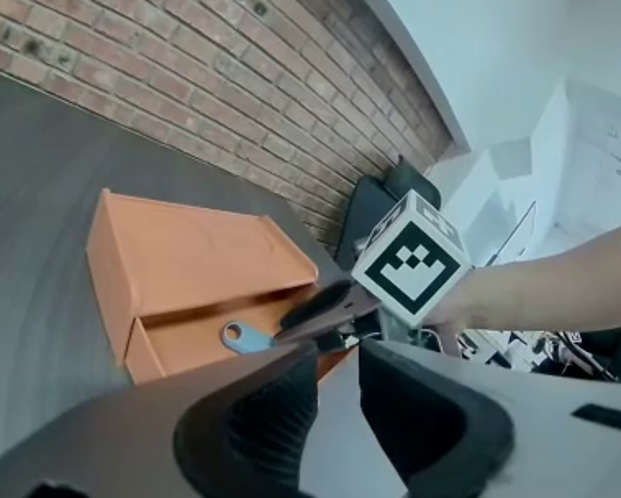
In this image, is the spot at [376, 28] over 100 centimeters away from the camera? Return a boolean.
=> false
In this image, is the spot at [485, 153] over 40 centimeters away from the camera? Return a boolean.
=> true
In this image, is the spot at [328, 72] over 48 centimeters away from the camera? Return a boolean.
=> true
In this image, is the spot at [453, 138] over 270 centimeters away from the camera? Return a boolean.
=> false
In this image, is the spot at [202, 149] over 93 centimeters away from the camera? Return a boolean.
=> false
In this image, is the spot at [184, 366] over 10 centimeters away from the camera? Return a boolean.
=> true
